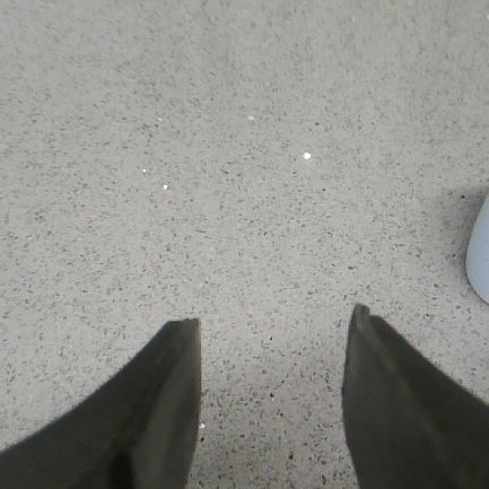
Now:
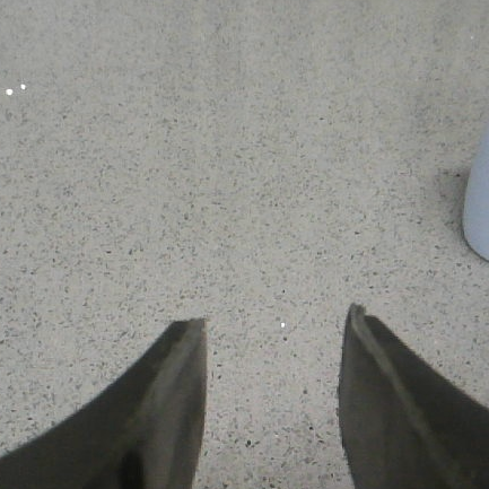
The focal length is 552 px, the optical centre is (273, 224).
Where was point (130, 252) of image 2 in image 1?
[108, 292]
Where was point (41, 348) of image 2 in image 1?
[15, 408]
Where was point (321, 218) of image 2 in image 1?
[313, 250]
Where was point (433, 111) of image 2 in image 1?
[439, 114]
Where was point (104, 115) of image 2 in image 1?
[77, 119]
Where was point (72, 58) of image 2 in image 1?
[41, 43]
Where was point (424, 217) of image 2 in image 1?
[423, 249]
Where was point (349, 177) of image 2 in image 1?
[345, 199]
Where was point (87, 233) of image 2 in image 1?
[61, 268]
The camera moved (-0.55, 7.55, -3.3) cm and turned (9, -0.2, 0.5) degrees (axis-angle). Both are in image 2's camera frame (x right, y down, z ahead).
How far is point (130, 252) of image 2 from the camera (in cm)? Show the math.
Same point in image 1: (108, 292)
Lens distortion: small
With the camera's turn undone = (108, 292) rotated by (-9, 0.2, -0.5) degrees = (106, 384)
Disparity in y = 384 - 252 = 132 px
Pixels from centre = 384 - 224 = 160 px
Depth = (focal length · move down - pixels from centre · move ahead) / disparity = (552 · 7.55 - 160 · (-3.3)) / 132 = (4167.6 - (-528)) / 132 = 4695.6 / 132 = 35.6 cm
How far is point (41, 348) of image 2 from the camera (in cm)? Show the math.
Same point in image 1: (15, 408)
Lens distortion: small
With the camera's turn undone = (15, 408) rotated by (-9, 0.2, -0.5) degrees = (2, 513)
Disparity in y = 513 - 348 = 165 px
Pixels from centre = 513 - 224 = 289 px
Depth = (focal length · move down - pixels from centre · move ahead) / disparity = (552 · 7.55 - 289 · (-3.3)) / 165 = (4167.6 - (-953.7)) / 165 = 5121.3 / 165 = 31.0 cm
